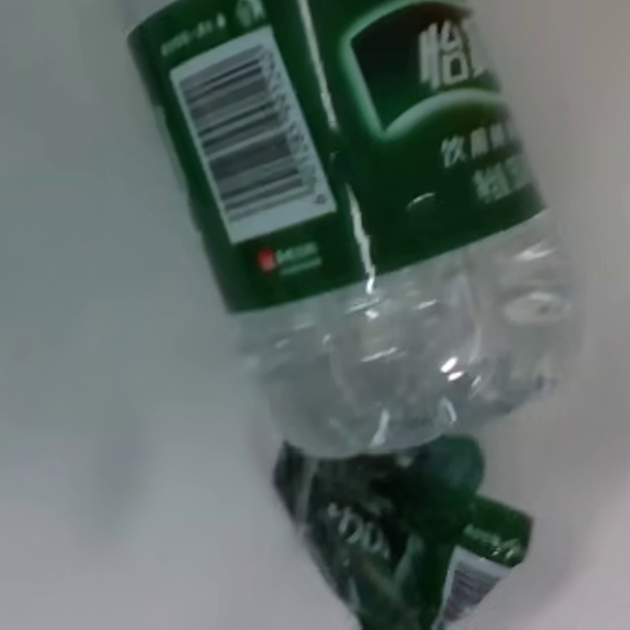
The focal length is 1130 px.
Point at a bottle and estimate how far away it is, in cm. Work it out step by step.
Position in the image: (351, 127)
Opposite edges: (161, 125), (469, 7)
Apparent span = √((469 − 161)² + (125 − 7)²) = 330 px
Physical span ≈ 5.5 cm
Depth = focal length × physical span ÷ apparent span = 1130 × 5.5 ÷ 330 = 18.8 cm
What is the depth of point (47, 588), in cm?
23.7
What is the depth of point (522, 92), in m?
0.23
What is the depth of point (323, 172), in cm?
17.8
